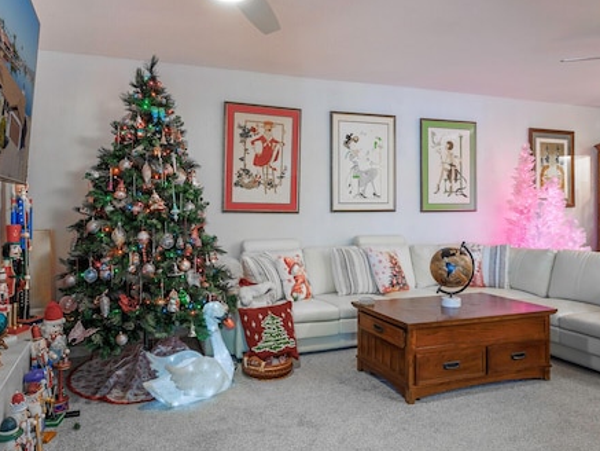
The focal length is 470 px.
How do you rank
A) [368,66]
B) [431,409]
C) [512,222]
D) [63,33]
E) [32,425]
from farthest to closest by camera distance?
1. [512,222]
2. [368,66]
3. [63,33]
4. [431,409]
5. [32,425]

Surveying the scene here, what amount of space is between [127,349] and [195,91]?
7.75 feet

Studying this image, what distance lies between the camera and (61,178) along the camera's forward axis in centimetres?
391

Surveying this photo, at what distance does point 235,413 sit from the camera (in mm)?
2803

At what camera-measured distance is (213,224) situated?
442cm

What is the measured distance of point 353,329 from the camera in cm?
406

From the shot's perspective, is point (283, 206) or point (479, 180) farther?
point (479, 180)

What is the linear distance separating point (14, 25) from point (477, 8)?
8.85 feet

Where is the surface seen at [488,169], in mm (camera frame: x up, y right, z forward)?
(666, 2233, 5639)

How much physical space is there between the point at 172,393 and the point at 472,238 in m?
4.00

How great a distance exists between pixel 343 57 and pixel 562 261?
9.08ft

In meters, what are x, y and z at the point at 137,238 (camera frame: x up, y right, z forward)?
(-0.08, -1.06, 3.03)

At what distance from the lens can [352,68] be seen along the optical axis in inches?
173

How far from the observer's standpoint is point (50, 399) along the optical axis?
2.55m

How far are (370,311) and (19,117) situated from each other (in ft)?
8.16

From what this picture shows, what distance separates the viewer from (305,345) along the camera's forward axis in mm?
3932

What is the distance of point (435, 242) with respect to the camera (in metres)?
5.40

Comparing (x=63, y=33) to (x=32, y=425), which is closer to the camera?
(x=32, y=425)

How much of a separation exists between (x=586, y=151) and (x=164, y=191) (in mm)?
5617

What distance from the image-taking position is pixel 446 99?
538 centimetres

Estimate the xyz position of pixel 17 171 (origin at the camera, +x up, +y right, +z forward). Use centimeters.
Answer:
(29, -153, 248)

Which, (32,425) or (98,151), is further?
(98,151)

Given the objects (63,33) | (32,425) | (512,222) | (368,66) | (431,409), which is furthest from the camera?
(512,222)
